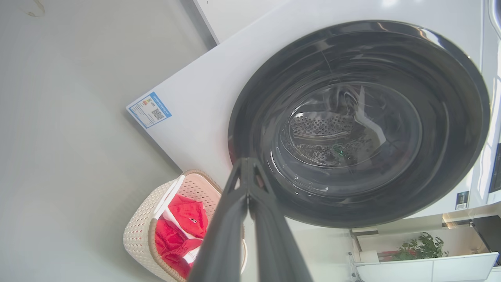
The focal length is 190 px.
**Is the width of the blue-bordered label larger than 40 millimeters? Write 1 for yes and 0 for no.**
1

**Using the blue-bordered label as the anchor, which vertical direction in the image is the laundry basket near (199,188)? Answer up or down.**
Down

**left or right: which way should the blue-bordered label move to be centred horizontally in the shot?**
Right

